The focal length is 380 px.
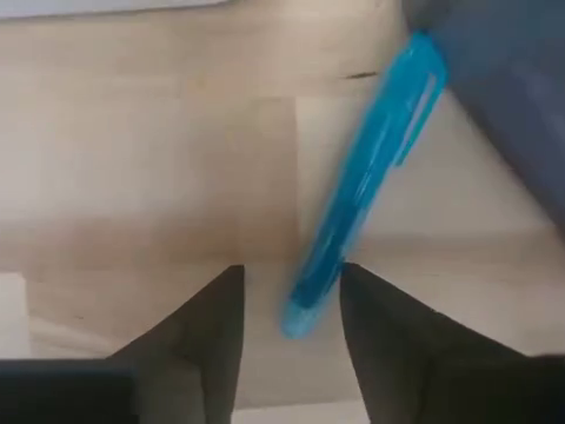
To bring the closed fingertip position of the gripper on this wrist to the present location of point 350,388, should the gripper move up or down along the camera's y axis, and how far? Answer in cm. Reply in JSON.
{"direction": "down", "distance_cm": 3.6}

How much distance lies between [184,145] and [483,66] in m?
0.089

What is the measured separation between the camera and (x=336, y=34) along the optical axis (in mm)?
108

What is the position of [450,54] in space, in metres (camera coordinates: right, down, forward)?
(0.047, -0.045, 0.111)

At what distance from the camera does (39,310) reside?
105 millimetres

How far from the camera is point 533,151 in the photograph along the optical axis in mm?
118

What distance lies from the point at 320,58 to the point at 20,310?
0.112m

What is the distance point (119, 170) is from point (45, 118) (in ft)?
0.079

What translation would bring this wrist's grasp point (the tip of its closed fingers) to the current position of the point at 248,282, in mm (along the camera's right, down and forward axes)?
(-14, 1, 3)

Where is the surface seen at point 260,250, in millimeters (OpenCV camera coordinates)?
(-7, 11, 112)

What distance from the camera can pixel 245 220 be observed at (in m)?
0.110

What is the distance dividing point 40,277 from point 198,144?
59mm

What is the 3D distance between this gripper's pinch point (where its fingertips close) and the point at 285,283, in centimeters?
0.6

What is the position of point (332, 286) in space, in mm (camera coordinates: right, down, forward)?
(15, 23, 116)

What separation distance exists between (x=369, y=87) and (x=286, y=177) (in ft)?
0.114

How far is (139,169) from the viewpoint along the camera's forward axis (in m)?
0.105

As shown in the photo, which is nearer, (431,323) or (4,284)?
(431,323)

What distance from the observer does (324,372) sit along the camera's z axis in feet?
0.390

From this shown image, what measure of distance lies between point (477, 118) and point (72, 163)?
0.117m

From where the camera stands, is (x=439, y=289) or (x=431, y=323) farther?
(x=439, y=289)

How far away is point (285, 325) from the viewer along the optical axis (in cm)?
11.5

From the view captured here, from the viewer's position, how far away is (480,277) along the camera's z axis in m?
0.122

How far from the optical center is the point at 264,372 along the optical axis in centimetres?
11.6

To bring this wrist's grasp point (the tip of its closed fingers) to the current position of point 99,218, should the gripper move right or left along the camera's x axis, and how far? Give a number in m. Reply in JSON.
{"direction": "left", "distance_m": 0.056}
